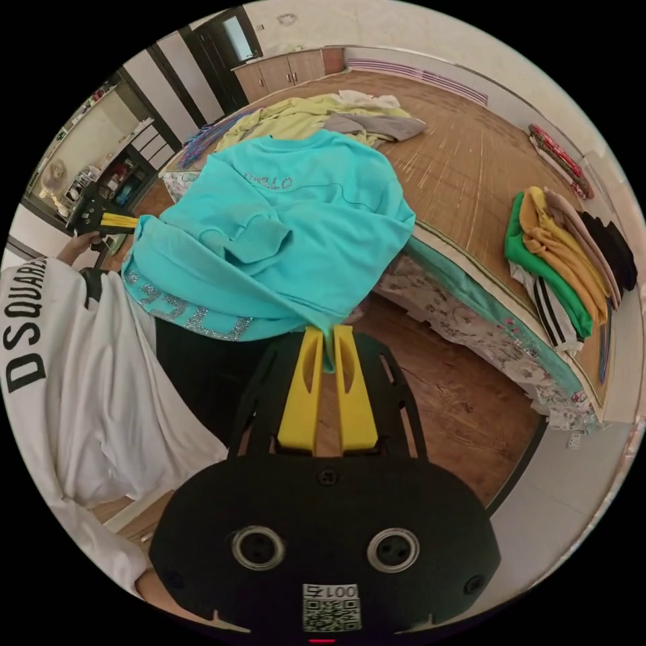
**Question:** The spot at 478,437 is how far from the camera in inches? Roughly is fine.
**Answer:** The spot at 478,437 sits about 29 inches away.

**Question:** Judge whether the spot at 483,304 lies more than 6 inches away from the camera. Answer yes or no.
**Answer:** Yes

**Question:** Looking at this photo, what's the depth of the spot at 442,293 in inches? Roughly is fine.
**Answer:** I'd estimate 16 inches.

